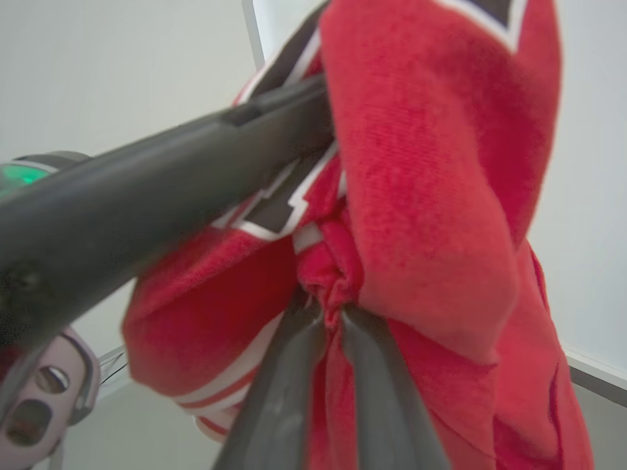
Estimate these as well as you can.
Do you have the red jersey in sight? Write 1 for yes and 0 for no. 1
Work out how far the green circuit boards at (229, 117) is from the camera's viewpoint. The camera can't see the green circuit boards from here.
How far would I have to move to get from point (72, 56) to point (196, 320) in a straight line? 74.1 cm
